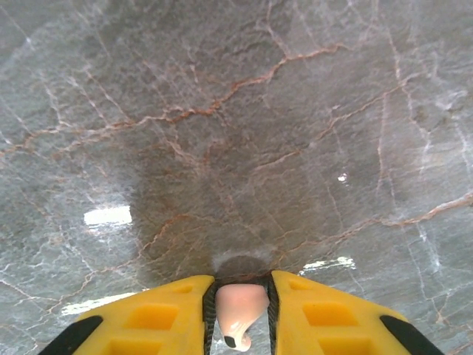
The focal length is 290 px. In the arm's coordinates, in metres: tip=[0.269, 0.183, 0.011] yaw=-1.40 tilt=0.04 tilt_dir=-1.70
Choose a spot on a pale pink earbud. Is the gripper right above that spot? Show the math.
Pale pink earbud: pixel (239, 305)
Spot straight below the gripper: (240, 283)
Gap right in the image ≈ -0.001 m
Gap up in the image ≈ -0.001 m
Image right, in the arm's axes = (cos(yaw), sin(yaw)) = (cos(-1.40), sin(-1.40)) = (0.170, -0.985)
Image up, in the arm's axes = (-sin(yaw), cos(yaw)) = (0.985, 0.170)
Move = gap right × image right + gap up × image up = -0.001 × (0.170, -0.985) + (-0.001) × (0.985, 0.170) = (-0.001, 0.001) m
Target = tip + move = (0.269, 0.183) + (-0.001, 0.001) = (0.268, 0.184) m
Distance to move = √((-0.001)² + 0.001²) = 0.001 m
Lined up (within 0.02 m)? 0.001 < 0.02, so yes
